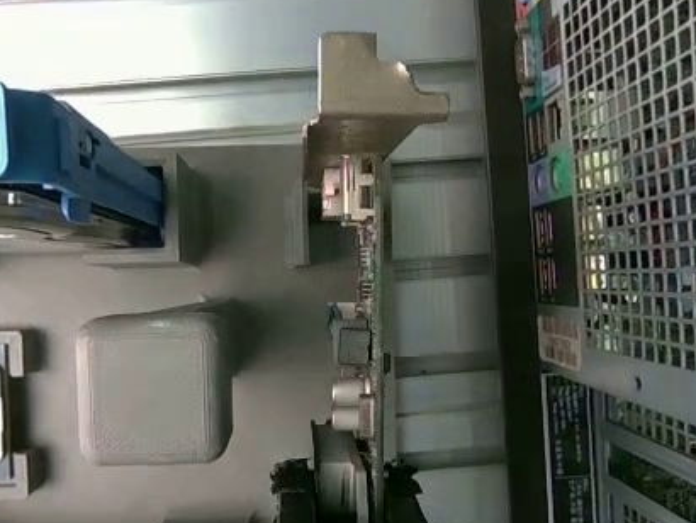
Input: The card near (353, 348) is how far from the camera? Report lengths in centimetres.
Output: 15.3 centimeters
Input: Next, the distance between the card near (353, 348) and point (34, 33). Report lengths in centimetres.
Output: 20.4 centimeters
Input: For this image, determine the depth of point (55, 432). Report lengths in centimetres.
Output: 25.6 centimeters
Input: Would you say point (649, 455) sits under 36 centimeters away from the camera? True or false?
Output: True
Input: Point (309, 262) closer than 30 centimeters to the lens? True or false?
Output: True
